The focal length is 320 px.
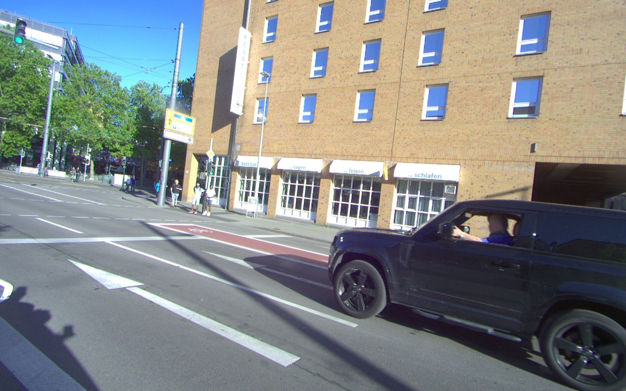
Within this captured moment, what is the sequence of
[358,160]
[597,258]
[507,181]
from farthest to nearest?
[358,160] → [507,181] → [597,258]

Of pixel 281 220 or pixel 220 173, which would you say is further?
pixel 220 173

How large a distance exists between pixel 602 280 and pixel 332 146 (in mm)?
16496

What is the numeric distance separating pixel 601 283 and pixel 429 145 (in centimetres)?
1382

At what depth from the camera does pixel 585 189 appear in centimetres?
2148

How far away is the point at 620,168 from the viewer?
538 inches

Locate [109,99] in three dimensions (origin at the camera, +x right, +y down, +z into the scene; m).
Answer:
(-35.18, -17.34, 55.31)

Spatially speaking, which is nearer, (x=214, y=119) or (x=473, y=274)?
(x=473, y=274)

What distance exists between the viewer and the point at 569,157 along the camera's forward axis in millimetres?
13413

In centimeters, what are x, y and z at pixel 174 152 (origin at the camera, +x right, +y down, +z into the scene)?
(-1654, -592, 3817)

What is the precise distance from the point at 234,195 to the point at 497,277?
2103 centimetres

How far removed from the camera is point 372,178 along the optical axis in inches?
712

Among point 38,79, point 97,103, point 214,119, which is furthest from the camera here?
point 97,103

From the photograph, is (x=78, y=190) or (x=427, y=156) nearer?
(x=427, y=156)

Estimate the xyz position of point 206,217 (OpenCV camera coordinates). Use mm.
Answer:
(-6010, 736, 17976)

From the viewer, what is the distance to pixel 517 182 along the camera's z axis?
14.3m

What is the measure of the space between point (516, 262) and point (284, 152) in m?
18.3

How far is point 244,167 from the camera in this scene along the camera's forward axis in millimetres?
22442

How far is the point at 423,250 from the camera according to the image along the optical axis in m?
4.30

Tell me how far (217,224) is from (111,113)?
54200mm

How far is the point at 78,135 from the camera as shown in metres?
52.2

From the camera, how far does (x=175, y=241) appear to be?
9.01 metres

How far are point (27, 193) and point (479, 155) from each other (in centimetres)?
2380
